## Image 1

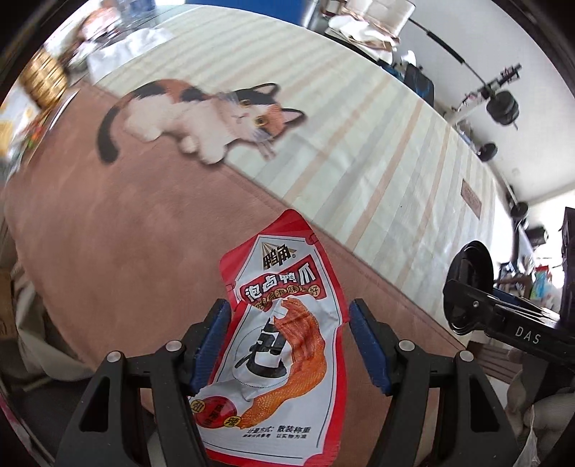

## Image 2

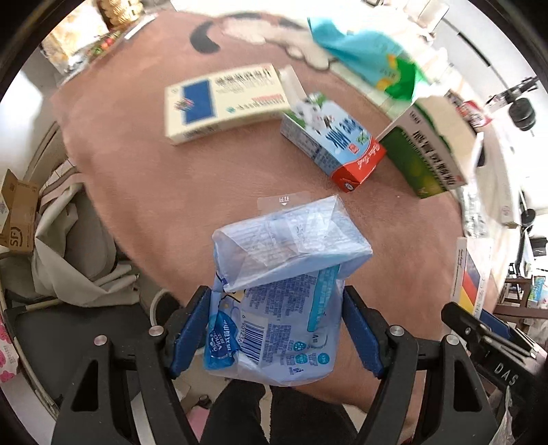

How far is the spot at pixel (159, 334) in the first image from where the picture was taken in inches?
9.0 inches.

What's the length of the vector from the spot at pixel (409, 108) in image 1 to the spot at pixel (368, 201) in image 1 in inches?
Somewhere around 12.7 inches.

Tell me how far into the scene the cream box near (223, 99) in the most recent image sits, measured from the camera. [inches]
The camera is 7.4 inches from the cream box near (223, 99) in the most recent image.

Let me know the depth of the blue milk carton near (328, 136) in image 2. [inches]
I'd estimate 6.8 inches.

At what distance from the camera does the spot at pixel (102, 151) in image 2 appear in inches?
Roughly 7.3 inches.

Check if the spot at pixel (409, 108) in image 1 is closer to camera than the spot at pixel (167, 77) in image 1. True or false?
false

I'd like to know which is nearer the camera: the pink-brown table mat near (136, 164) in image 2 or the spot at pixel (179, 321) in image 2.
Looks like the spot at pixel (179, 321) in image 2.

